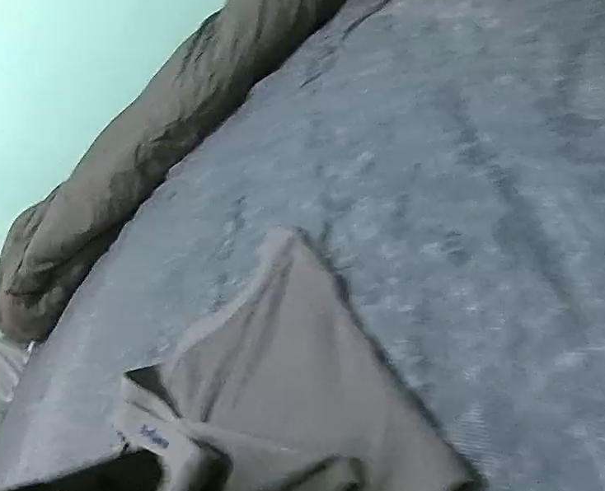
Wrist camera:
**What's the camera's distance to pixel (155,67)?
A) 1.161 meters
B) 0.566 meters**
A)

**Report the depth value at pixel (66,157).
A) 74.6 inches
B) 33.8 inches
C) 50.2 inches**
C)

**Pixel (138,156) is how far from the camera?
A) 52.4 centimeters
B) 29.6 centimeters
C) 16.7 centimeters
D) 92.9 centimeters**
D)

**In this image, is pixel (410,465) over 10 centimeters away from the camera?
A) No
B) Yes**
B)

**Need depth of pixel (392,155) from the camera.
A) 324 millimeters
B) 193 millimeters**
A)

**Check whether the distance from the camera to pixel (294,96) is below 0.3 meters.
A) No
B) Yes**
A)

